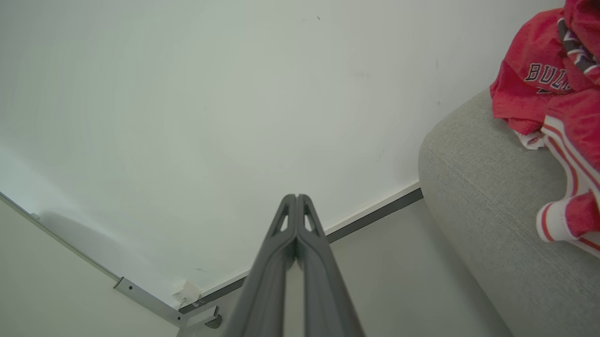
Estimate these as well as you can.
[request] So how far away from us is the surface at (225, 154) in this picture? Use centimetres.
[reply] around 67.6 cm
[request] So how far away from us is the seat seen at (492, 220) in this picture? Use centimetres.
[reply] around 23.9 cm
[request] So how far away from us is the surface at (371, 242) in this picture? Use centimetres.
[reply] around 73.4 cm
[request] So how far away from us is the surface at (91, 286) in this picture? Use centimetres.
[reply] around 71.4 cm
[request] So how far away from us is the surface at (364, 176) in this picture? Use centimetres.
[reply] around 69.6 cm
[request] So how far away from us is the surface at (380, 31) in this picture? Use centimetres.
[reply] around 50.3 cm
